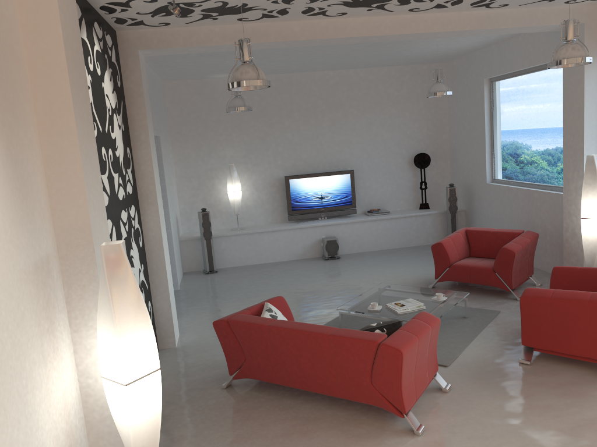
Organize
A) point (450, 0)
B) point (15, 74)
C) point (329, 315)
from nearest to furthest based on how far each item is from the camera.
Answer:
point (15, 74) < point (450, 0) < point (329, 315)

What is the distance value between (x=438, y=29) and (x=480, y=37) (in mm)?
2195

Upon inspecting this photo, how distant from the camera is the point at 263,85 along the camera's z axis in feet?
14.2

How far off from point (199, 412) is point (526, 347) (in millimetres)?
3073

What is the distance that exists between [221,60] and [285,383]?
5137 millimetres

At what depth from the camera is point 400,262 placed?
8.91 meters

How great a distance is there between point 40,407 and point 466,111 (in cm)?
892

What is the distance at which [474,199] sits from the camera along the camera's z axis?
9.69 m

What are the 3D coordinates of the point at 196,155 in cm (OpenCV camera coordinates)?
(-194, -131, 985)

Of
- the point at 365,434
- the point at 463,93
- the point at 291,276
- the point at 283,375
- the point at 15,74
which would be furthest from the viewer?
the point at 463,93

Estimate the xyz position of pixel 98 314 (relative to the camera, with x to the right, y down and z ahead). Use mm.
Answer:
(-1067, 483, 2755)

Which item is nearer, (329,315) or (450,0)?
(450,0)

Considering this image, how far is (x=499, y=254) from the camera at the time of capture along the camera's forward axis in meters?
6.56

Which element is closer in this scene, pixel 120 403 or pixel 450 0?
pixel 120 403

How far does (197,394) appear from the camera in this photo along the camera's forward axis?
187 inches

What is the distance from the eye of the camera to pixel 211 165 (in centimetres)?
992

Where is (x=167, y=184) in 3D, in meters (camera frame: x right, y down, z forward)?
(-2.14, -0.64, 8.40)

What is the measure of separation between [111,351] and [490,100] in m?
8.07

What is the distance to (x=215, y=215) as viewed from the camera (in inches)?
396

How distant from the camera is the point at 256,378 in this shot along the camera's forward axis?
459 cm

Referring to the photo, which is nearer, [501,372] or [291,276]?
[501,372]

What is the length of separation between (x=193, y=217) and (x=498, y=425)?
727 cm

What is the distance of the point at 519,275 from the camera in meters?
6.72
